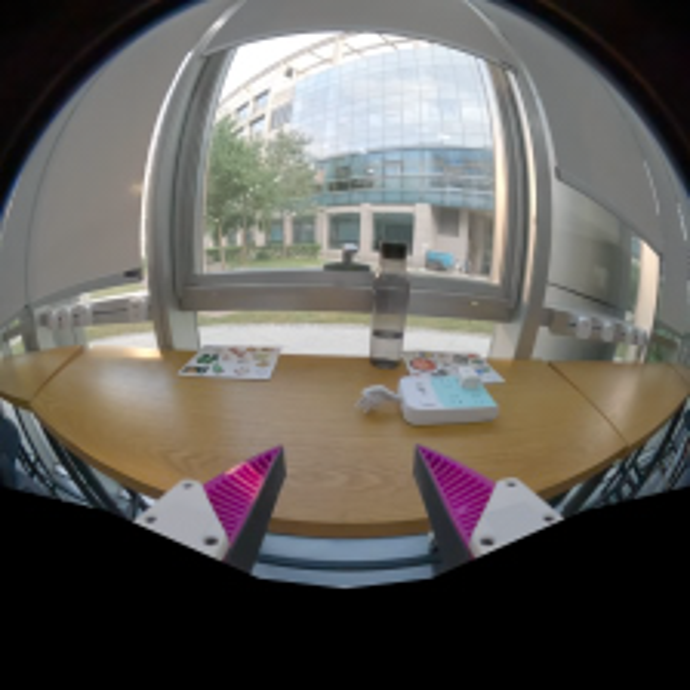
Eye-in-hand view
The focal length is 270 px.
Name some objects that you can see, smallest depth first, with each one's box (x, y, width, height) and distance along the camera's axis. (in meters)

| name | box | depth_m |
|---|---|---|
| white power strip box | [397, 376, 102, 49] | 0.395 |
| white cable | [354, 385, 46, 28] | 0.397 |
| clear water bottle | [370, 243, 40, 127] | 0.483 |
| sticker sheet | [179, 345, 101, 34] | 0.549 |
| sticker sheet | [404, 351, 101, 34] | 0.576 |

